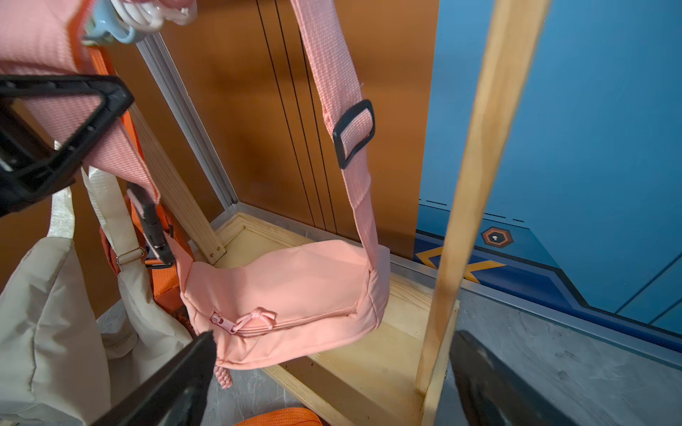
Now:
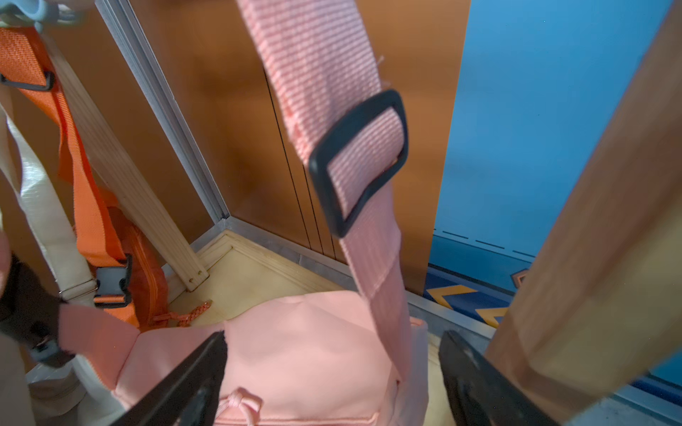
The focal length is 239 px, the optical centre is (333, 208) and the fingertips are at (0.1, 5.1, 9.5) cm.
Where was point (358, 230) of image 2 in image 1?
[350, 169]
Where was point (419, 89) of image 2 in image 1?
[402, 84]
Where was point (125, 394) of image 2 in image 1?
[190, 297]
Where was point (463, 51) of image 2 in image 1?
[435, 49]
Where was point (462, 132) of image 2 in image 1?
[437, 117]
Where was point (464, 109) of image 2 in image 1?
[439, 99]
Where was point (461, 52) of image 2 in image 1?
[433, 50]
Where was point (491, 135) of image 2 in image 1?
[459, 119]
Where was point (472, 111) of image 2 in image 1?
[444, 100]
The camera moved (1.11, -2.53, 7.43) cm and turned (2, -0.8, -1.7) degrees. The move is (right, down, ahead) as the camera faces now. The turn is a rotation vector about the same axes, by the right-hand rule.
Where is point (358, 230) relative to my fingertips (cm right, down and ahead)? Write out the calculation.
Match in image 1: (350, 169)
Lens distortion: small, but non-square pixels can throw off triangulation
Estimated depth ≈ 7.9 cm
Right of the camera = (x - centre x) × depth / focal length = (358 - 333) × 7.9 / 239 = 0.8 cm
Down from the camera = (y - centre y) × depth / focal length = (230 - 208) × 7.9 / 239 = 0.7 cm
Offset = (right, down, depth) - fingertips = (0.8, 0.7, 7.9) - (0.1, 5.1, 9.5) = (0.7, -4.4, -1.6) cm
Between the fingers? no
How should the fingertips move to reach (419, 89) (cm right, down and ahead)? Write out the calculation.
Match in image 1: (402, 84)
Lens distortion: small
Corrected for the turn = (402, 84) rotated by (-2, 0.8, 1.7) degrees = (408, 96)
Disparity in x = 408 - 419 = -11 px
Pixels from centre = 408 - 333 = 75 px
Depth = (focal length × move right - pixels from centre × move ahead) / disparity = (239 × 1.11 - 75 × 7.43) / (-11) = (265.29 - 557.25) / (-11) = -291.96 / (-11) = 26.5 cm
Right of the camera ≈ 9.5 cm
Down from the camera ≈ -12.3 cm
Offset = (right, down, depth) - fingertips = (9.5, -12.3, 26.5) - (0.1, 5.1, 9.5) = (9.4, -17.4, 17.0) cm
Between the fingers? no
